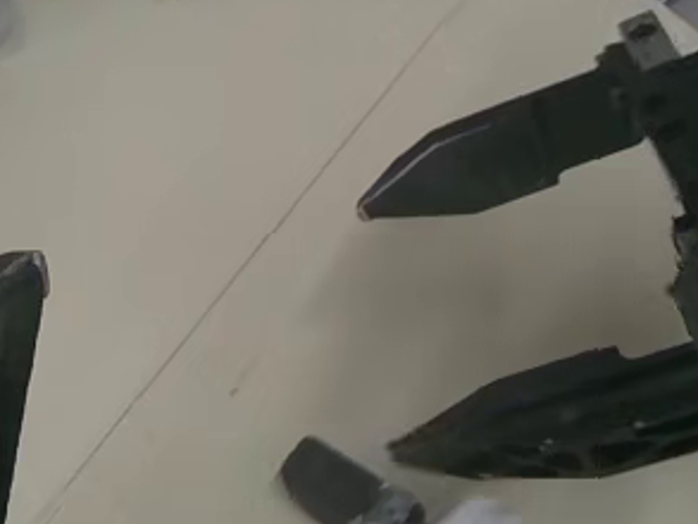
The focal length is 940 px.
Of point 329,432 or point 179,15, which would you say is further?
point 179,15

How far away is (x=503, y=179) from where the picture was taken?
0.235 metres

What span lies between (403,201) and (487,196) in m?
0.021

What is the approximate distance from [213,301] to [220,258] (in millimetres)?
18

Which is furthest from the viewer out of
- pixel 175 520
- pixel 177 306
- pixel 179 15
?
pixel 179 15

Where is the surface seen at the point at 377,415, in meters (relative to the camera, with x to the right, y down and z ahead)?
(0.008, 0.044, 0.276)

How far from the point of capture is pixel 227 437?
27.0 centimetres

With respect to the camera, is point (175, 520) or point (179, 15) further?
point (179, 15)

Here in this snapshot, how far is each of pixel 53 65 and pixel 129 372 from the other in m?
0.165

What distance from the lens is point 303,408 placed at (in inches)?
10.92

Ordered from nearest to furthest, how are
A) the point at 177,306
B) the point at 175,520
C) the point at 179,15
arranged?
the point at 175,520
the point at 177,306
the point at 179,15

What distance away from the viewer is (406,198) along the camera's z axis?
0.798 feet

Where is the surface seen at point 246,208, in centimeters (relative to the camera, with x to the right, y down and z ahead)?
(-3.6, -1.9, 33.1)

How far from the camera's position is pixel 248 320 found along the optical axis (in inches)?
11.74

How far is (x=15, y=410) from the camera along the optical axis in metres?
0.091

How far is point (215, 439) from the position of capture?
269 mm

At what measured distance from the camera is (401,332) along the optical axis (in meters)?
0.296

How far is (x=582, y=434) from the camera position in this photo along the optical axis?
199 mm

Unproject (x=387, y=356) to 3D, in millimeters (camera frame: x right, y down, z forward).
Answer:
(11, 28, 290)

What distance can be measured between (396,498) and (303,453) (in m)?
0.028

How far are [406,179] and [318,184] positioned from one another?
0.342 feet

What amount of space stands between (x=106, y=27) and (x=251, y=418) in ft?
0.700
